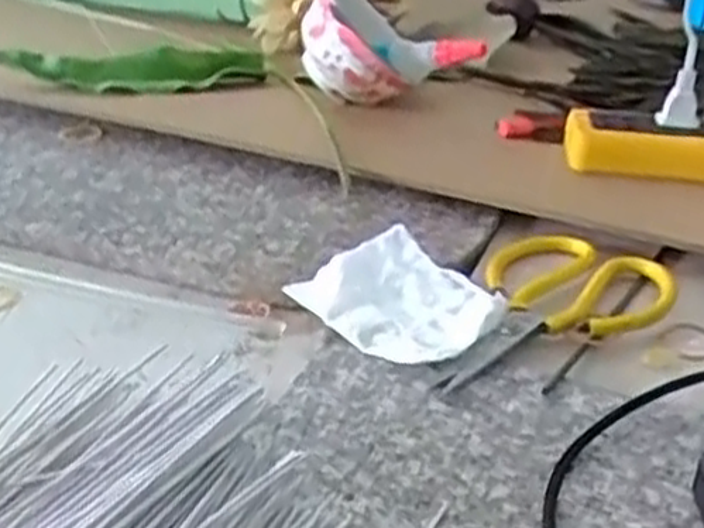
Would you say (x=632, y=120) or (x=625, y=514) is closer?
(x=625, y=514)

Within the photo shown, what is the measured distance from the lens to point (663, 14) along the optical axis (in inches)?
41.20

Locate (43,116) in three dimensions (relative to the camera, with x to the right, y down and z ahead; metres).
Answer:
(-0.255, -0.122, 0.805)

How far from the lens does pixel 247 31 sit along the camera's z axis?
96.9 centimetres

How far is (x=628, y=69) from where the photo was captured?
0.808 metres

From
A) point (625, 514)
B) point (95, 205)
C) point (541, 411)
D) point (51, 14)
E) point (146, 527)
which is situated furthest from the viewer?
point (51, 14)

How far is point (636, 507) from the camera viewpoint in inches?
17.11

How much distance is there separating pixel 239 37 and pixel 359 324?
0.523 meters

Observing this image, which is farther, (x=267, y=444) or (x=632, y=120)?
(x=632, y=120)

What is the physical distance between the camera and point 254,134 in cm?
78.2

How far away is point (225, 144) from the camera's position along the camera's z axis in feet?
2.456

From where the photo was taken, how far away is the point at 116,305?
60.1 cm

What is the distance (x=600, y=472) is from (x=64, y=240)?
14.94 inches

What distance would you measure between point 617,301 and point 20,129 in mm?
485

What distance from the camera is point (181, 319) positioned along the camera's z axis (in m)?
0.585

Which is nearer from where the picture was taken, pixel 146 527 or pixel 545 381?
pixel 146 527

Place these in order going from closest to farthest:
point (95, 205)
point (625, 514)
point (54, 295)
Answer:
point (625, 514)
point (54, 295)
point (95, 205)

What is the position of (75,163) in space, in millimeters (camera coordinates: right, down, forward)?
(-208, -76, 732)

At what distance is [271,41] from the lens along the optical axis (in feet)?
3.063

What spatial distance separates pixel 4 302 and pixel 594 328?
1.169 ft

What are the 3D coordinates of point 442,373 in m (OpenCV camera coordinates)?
(0.047, 0.057, 0.513)

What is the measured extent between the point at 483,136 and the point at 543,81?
0.119 meters

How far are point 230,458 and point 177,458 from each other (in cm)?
3.5
